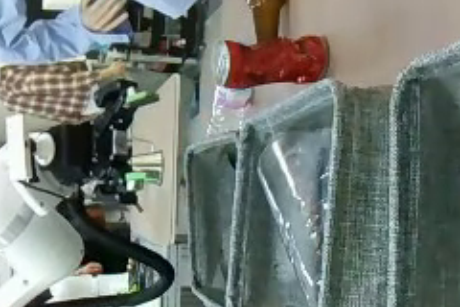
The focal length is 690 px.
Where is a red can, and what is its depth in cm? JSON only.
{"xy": [280, 60], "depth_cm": 75.5}
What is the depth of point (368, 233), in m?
0.478
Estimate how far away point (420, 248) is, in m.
0.420
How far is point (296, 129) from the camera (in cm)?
71.9
